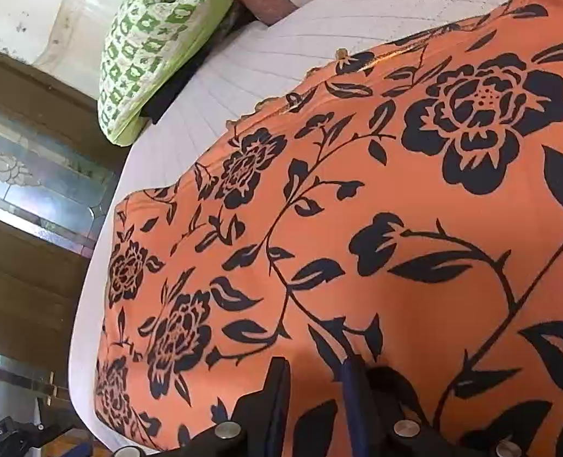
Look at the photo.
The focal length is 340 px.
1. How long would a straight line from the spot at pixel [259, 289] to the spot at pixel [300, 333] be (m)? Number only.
0.040
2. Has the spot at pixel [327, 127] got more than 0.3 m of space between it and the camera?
No.
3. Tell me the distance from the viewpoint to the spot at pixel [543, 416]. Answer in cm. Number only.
5.9
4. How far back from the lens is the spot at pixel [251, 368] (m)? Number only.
0.146
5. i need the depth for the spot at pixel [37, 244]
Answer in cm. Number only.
91.3
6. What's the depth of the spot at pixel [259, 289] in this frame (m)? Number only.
0.170
